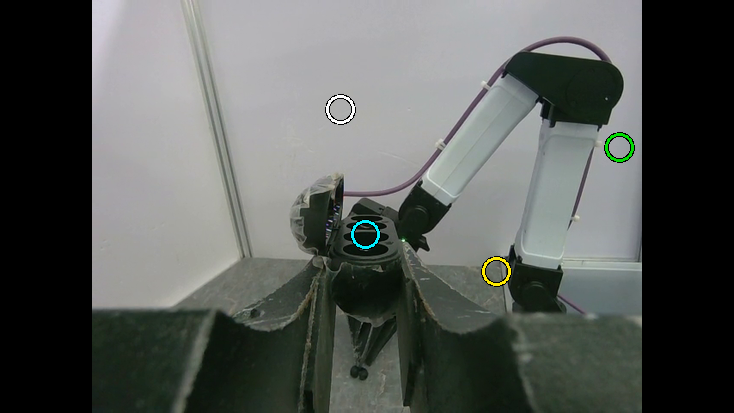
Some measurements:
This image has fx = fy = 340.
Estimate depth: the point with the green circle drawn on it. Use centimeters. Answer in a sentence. In this image, the depth of the point with the green circle drawn on it is roughly 67.0cm.
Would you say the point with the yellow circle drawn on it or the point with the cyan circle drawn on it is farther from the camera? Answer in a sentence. Of the two, the point with the yellow circle drawn on it and the point with the cyan circle drawn on it, the farther is the point with the yellow circle drawn on it.
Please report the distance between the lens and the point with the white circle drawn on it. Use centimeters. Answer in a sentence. In camera coordinates, the point with the white circle drawn on it has a depth of 81.1cm.
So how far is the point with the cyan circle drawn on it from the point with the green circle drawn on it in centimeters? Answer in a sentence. The direct distance between the point with the cyan circle drawn on it and the point with the green circle drawn on it works out to 74.0cm.
